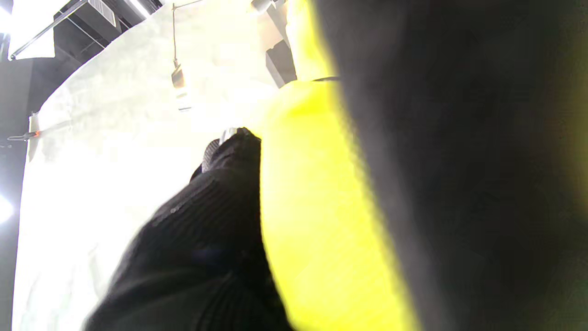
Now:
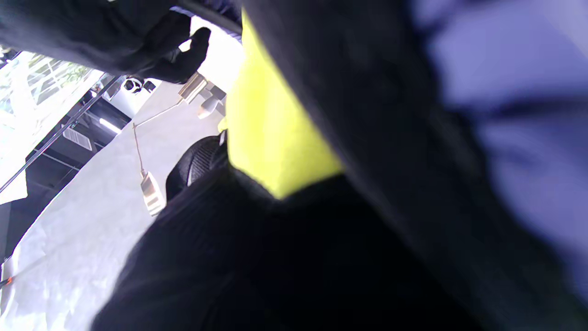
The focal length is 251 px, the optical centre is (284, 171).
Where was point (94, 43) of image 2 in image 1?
out of view
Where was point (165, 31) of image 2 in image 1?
out of view
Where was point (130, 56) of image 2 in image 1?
out of view
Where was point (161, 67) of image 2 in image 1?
out of view
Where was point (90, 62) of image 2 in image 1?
out of view
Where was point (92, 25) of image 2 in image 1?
out of view
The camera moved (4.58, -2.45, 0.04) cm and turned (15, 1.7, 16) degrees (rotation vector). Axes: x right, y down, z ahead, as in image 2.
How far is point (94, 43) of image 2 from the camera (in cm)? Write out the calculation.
Same point in image 1: out of view, so can't triangulate
Estimated depth ≈ 15.6 cm
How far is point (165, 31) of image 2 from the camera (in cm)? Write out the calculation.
Same point in image 1: out of view, so can't triangulate
Estimated depth ≈ 18.1 cm
